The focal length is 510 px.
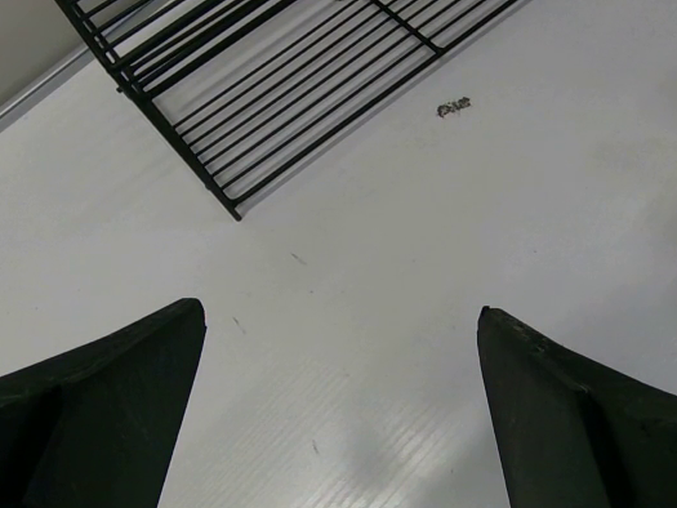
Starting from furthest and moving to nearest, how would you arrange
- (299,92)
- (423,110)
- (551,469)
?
(299,92), (423,110), (551,469)

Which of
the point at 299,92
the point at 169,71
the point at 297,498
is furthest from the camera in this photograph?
the point at 169,71

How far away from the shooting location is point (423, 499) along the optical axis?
300 millimetres

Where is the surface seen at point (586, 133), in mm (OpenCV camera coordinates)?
(186, -91, 372)

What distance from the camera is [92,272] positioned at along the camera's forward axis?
16.11 inches

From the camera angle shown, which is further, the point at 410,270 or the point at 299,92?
the point at 299,92

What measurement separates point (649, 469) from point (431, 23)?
444mm

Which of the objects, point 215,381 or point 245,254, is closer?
point 215,381

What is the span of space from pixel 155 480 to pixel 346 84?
0.37 m

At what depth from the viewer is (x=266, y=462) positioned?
32.7 centimetres

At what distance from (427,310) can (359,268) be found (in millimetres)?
58

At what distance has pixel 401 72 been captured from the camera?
42.6 centimetres

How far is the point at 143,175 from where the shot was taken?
43.7 centimetres

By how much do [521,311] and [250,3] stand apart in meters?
0.37

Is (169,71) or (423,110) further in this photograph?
(169,71)

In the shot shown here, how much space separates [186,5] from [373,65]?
0.22 metres

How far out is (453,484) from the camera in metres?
0.30

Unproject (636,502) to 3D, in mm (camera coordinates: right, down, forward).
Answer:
(38, 32, 62)

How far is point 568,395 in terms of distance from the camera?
3.26 inches

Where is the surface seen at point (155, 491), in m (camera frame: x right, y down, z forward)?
(-0.043, 0.056, 0.120)

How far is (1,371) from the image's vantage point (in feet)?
1.28

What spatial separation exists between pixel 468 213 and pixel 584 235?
8.1 cm

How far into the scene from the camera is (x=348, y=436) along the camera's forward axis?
323mm
